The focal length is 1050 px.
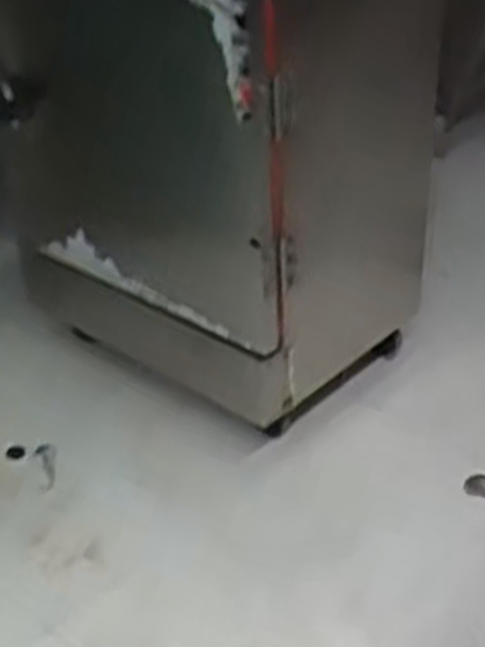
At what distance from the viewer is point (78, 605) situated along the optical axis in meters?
1.65

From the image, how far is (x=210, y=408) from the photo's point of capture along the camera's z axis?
1.92 meters

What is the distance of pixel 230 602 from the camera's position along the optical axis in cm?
167.5

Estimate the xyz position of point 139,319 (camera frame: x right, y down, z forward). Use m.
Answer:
(-0.183, -0.005, 1.913)

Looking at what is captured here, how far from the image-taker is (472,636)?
1510mm

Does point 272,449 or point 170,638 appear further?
point 272,449

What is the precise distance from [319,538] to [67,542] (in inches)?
16.48

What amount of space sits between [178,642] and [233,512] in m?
0.24

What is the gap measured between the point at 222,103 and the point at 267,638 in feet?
2.70

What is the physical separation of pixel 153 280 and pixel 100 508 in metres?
0.40

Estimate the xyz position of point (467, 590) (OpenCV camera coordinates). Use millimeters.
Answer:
(349, 416, 1579)

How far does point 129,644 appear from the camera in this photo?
1.63 meters

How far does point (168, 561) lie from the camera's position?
67.08 inches

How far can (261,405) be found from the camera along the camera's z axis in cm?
185.3

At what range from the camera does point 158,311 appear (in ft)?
6.06

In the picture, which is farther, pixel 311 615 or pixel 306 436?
pixel 306 436

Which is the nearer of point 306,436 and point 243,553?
point 243,553

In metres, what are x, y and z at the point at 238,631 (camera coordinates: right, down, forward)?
(-0.008, 0.493, 1.650)

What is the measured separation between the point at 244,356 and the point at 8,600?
0.55 meters

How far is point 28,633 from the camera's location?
1.60m

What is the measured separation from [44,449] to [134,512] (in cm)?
25.2
